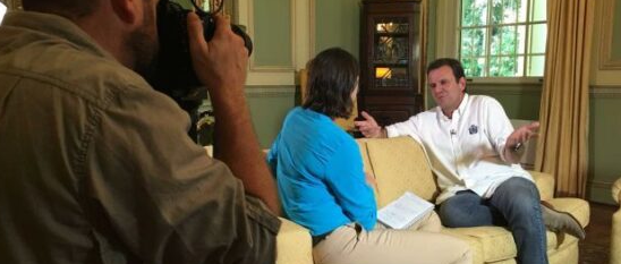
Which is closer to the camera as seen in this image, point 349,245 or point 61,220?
point 61,220

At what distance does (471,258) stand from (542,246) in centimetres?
50

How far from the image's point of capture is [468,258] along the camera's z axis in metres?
1.78

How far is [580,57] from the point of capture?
160 inches

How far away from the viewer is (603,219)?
3.68m

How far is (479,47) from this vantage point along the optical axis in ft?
16.3

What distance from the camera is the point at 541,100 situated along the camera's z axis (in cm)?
440

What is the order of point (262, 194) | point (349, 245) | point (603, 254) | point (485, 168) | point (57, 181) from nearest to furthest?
point (57, 181)
point (262, 194)
point (349, 245)
point (485, 168)
point (603, 254)

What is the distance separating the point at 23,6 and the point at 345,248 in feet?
4.18

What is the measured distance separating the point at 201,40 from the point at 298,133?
1.09m

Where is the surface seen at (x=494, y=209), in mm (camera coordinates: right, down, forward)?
(800, 335, 2306)

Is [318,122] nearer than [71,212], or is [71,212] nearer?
[71,212]

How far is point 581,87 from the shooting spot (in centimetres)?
409

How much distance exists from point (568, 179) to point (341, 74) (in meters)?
3.12

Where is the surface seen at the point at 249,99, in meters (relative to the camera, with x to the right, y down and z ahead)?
(-0.51, -0.28, 4.54)

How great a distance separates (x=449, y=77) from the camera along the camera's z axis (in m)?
2.52

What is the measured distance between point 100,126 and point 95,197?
70 mm

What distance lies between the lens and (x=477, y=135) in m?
2.45

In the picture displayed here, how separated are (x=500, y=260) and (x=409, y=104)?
2.75 metres

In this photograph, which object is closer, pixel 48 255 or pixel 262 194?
pixel 48 255

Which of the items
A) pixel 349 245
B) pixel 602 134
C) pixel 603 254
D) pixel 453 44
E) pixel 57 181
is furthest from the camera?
pixel 453 44

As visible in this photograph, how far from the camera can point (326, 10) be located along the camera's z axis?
195 inches

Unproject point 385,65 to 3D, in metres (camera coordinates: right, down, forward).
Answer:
(0.68, -0.60, 4.84)
